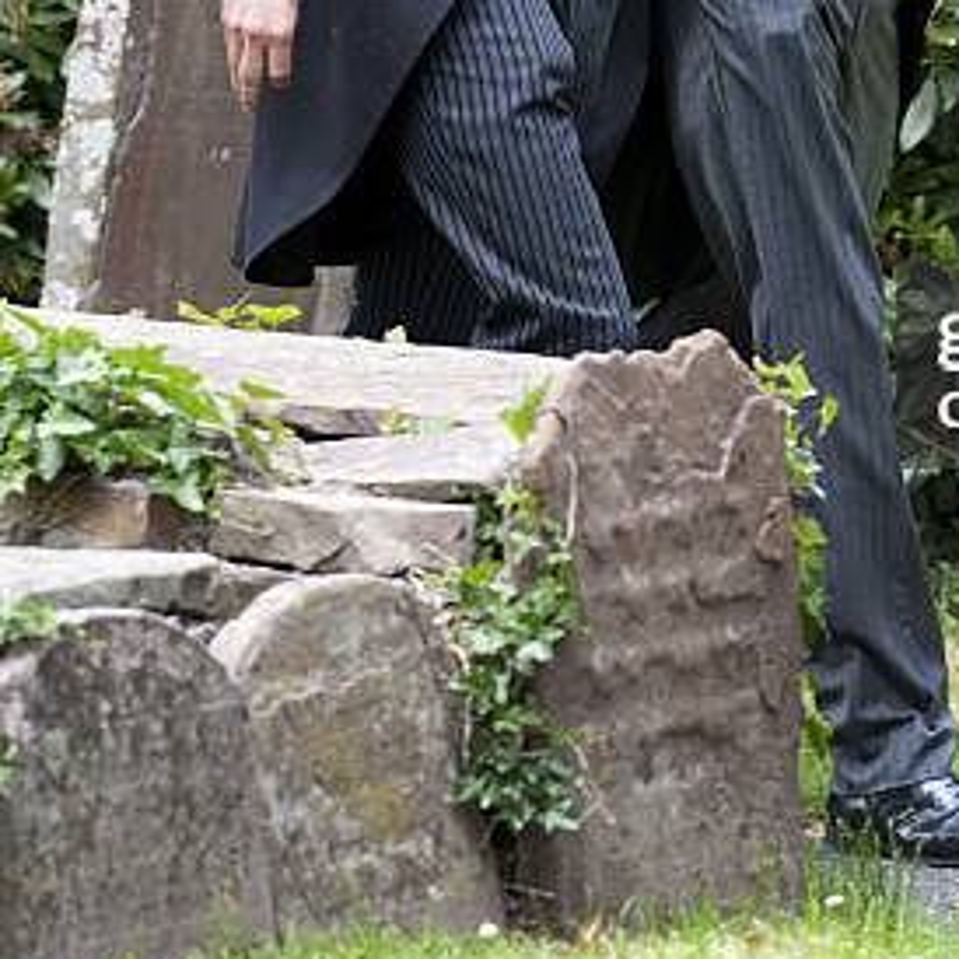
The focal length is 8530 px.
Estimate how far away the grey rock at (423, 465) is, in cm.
941.4
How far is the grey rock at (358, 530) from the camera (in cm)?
918.7
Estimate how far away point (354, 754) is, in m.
8.625
